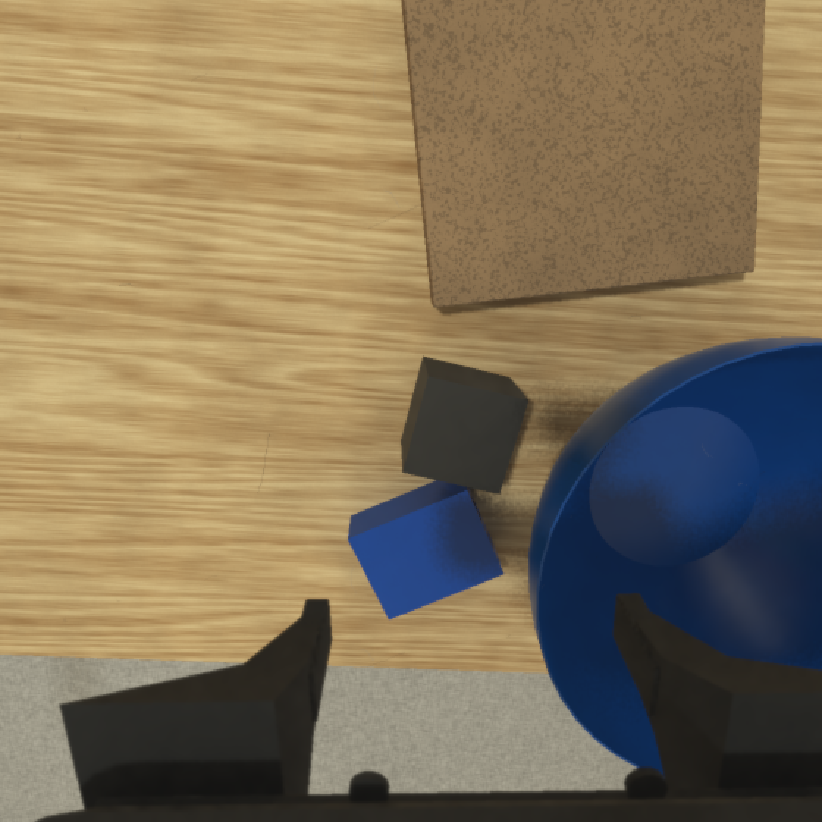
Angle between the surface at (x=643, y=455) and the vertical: 90°
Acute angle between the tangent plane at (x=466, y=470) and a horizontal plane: 0°
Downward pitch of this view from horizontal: 74°
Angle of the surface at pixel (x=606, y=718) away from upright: 8°
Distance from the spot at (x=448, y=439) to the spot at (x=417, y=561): 9 centimeters
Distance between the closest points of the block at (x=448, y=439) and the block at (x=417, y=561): 1 centimeter
